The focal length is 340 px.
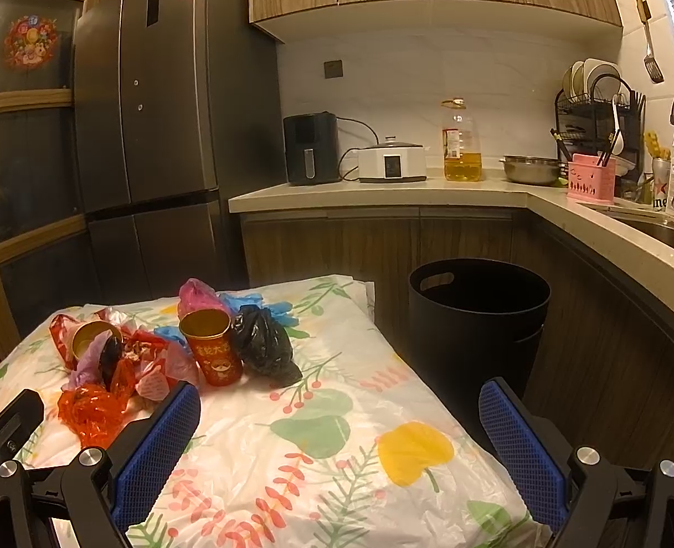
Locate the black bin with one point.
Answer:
(478,311)

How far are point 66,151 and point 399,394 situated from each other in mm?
1652

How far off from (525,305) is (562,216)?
270 mm

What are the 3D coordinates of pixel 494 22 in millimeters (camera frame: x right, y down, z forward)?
(681, -1110, 1082)

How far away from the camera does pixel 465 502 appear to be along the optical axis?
0.238 meters

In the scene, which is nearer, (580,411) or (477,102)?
(580,411)

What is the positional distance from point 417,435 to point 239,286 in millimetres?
1009

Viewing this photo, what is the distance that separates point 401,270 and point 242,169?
691mm

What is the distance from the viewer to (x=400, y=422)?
333mm

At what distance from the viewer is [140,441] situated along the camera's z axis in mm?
74

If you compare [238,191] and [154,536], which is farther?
[238,191]

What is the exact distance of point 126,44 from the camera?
2.869 feet

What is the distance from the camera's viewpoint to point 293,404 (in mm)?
368

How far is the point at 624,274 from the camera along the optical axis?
1.339 feet

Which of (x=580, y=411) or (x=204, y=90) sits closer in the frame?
(x=580, y=411)

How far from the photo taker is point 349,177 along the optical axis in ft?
4.865

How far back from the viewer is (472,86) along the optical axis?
4.264ft

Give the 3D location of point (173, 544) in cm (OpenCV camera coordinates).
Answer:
(-14.1, 22.8, 19.8)
